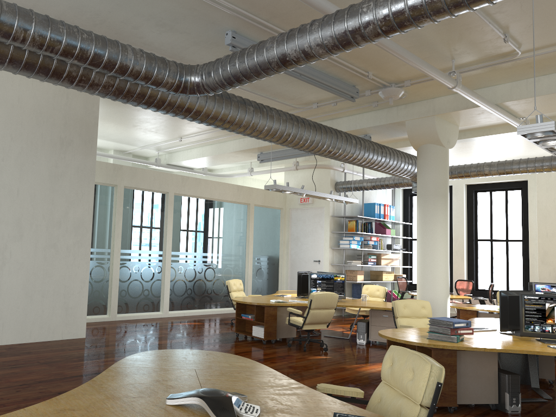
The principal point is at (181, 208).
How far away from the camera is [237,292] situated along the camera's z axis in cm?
1089

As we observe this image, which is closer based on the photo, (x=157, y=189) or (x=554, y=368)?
(x=554, y=368)

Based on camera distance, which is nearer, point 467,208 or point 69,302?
point 69,302

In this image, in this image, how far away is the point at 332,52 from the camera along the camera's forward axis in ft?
13.7

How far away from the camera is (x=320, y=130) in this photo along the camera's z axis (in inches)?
305

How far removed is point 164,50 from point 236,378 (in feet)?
16.2

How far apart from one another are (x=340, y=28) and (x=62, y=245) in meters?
5.93

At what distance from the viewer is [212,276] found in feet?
41.8

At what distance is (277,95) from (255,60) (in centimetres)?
408

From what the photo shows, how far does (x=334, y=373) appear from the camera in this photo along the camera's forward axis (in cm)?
670

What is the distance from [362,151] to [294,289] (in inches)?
260

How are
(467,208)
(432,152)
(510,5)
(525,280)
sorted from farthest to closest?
1. (467,208)
2. (525,280)
3. (432,152)
4. (510,5)

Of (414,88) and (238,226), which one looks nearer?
(414,88)

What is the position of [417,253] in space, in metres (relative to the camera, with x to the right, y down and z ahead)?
(4.26, 0.82, 8.68)

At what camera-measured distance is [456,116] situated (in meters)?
8.34

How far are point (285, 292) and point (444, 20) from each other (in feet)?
23.5

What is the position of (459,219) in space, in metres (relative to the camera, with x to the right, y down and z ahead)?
(8.23, 0.31, 14.30)

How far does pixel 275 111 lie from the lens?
7.11 meters

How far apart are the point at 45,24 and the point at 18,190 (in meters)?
4.10

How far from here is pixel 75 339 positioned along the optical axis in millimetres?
8393

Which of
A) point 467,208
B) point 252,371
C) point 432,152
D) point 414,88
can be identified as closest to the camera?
point 252,371

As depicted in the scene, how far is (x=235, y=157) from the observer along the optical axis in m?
12.7

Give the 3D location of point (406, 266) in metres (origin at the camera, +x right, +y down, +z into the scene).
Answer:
(7.03, 1.81, 15.06)
